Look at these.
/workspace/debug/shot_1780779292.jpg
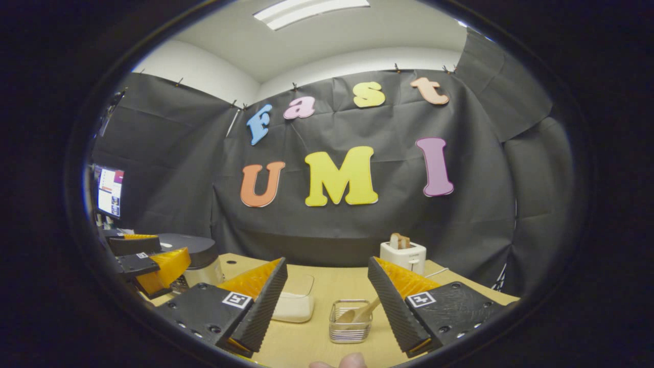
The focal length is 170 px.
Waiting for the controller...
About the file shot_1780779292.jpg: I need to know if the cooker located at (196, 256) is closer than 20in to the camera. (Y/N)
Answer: Y
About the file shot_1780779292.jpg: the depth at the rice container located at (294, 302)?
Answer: 13.9in
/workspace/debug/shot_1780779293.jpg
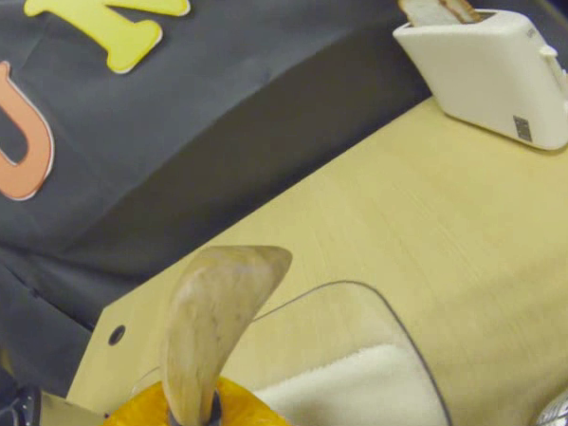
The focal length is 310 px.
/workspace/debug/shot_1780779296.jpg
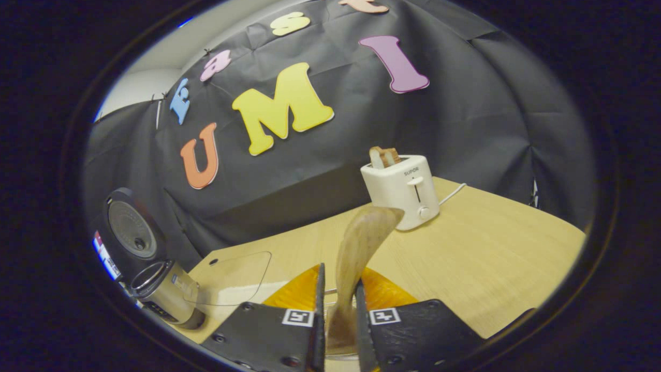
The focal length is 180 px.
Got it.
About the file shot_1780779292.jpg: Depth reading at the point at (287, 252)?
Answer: 32.0in
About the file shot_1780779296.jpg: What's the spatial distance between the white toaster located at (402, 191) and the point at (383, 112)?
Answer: 12.7in
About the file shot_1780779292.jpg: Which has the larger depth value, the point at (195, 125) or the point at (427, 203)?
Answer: The point at (195, 125)
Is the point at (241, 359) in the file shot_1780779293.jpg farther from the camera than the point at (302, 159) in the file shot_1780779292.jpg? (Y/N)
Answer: N
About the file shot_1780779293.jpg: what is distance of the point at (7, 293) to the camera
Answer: 24.4in
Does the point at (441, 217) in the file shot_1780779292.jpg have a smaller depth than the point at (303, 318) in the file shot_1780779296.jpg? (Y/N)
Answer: N
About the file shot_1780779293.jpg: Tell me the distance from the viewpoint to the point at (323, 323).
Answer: 12.2in
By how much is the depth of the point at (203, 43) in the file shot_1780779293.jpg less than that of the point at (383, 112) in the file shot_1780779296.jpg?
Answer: 4.7in
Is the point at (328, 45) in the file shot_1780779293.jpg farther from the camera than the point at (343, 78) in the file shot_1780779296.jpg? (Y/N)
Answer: N
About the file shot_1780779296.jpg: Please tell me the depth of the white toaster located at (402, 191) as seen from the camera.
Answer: 14.4in
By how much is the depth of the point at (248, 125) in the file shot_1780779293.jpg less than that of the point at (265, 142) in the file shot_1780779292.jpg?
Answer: 21.9in
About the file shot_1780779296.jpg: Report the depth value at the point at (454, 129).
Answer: 20.1in
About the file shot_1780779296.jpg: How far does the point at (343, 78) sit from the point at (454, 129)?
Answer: 17.6in
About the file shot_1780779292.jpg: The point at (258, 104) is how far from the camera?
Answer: 47.7in
